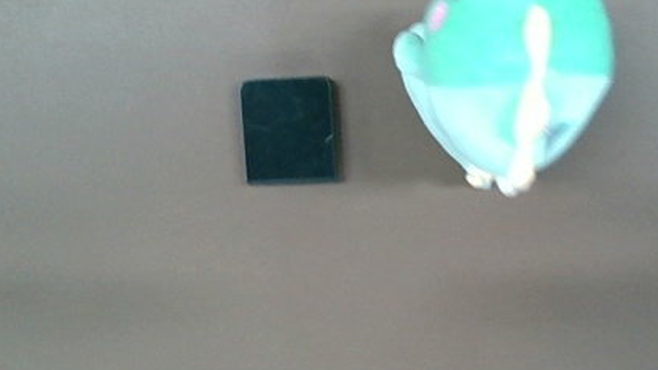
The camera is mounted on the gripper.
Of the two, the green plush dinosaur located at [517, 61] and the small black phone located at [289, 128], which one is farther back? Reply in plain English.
Looking at the green plush dinosaur located at [517, 61] and the small black phone located at [289, 128], the one further back is the small black phone.
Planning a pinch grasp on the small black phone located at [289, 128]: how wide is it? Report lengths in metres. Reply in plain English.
To grasp the small black phone located at [289, 128], the gripper must open about 0.076 m.
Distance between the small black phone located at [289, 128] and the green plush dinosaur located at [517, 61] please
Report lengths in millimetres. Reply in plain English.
The distance from the small black phone located at [289, 128] to the green plush dinosaur located at [517, 61] is 221 mm.
